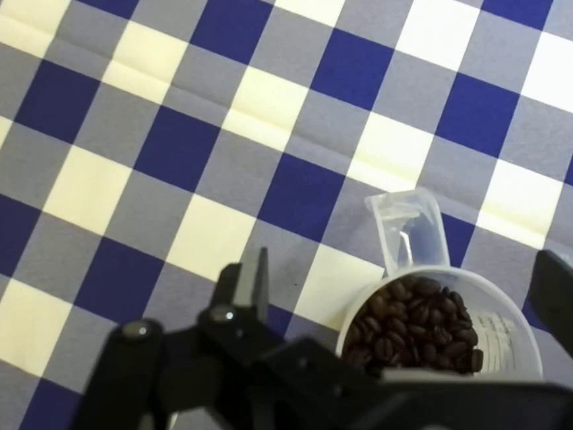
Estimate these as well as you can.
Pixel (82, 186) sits 29.8 cm from the camera.
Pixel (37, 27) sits 31.4 cm from the camera.
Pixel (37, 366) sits 28.5 cm from the camera.
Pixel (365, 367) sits 23.1 cm from the camera.
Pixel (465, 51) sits 29.6 cm from the camera.
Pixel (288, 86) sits 29.9 cm from the camera.
